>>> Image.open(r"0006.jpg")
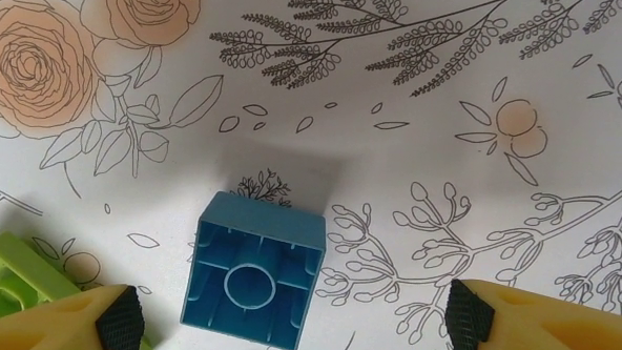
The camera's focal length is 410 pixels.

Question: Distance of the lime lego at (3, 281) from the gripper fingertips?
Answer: 3.7 inches

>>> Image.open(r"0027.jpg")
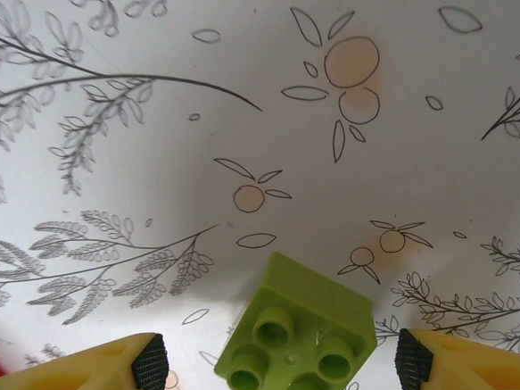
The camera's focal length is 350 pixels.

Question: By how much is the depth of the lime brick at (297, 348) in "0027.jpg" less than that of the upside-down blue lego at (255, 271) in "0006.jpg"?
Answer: 1.0 inches

